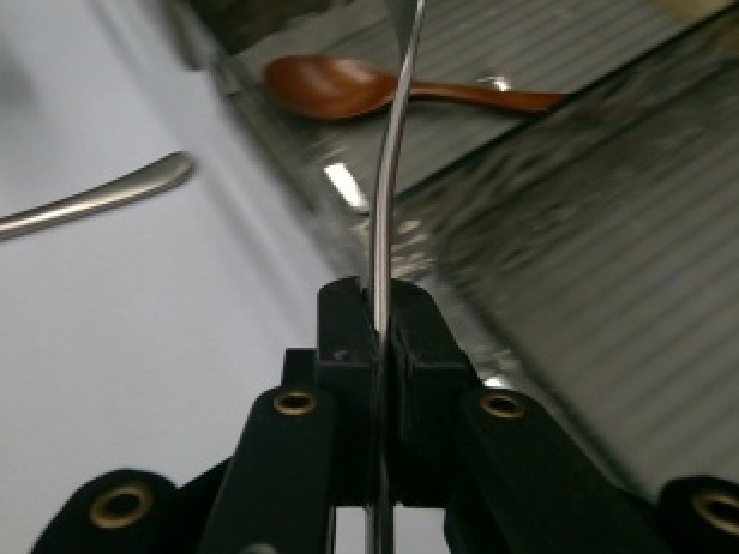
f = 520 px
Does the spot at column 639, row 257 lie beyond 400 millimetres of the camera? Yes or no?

No.

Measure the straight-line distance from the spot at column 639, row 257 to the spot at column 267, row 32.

234 millimetres.

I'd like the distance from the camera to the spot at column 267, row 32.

306 millimetres.

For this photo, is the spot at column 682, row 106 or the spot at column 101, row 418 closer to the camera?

The spot at column 101, row 418.

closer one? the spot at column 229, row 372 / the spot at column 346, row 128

The spot at column 229, row 372.

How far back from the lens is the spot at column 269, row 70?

265 millimetres.

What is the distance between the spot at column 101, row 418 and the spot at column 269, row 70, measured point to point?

186 millimetres.

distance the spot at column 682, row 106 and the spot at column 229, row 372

246 millimetres.

